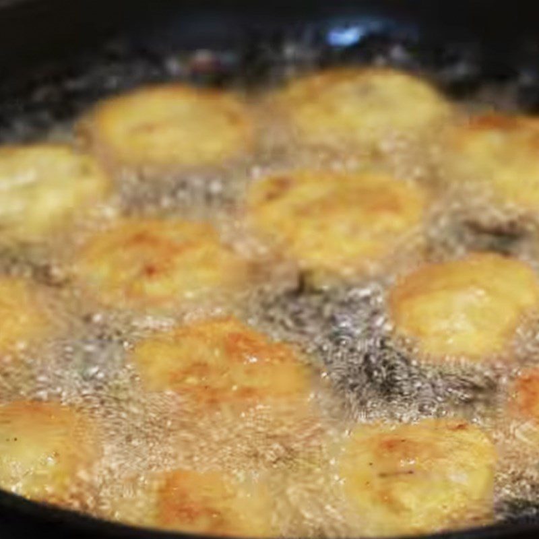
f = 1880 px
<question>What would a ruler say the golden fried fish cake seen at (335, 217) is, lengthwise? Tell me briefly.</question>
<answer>Best guess, 5.8 cm.</answer>
